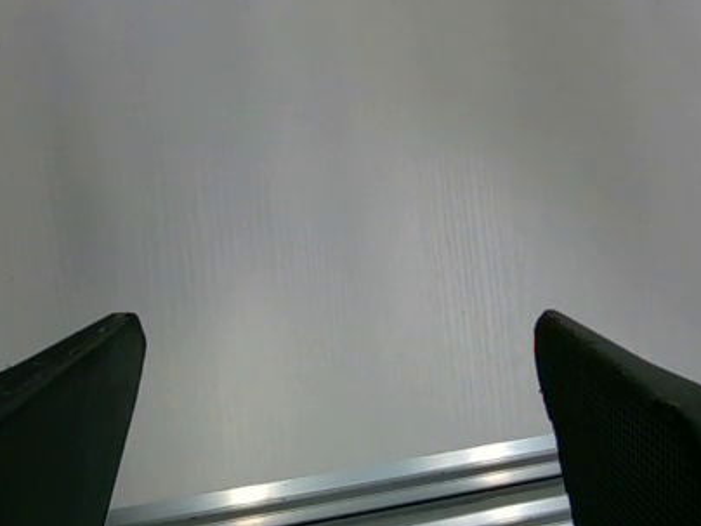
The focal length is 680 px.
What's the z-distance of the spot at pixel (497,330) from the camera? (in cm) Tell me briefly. 41.8 cm or so.
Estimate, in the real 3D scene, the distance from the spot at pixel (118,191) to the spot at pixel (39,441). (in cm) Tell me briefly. Estimated: 28.2 cm.
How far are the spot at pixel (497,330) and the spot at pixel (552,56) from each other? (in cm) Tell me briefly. About 16.8 cm, straight-line.
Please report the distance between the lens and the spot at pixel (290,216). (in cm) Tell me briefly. Around 38.3 cm.
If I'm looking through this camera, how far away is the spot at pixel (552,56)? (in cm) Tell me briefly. 40.5 cm or so.
